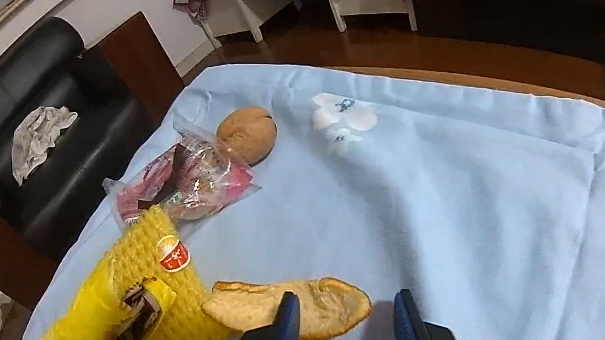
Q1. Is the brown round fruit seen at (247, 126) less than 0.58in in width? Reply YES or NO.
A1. NO.

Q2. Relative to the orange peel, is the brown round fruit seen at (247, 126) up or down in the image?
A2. Up.

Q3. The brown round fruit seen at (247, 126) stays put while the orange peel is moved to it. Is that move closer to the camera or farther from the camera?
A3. Farther.

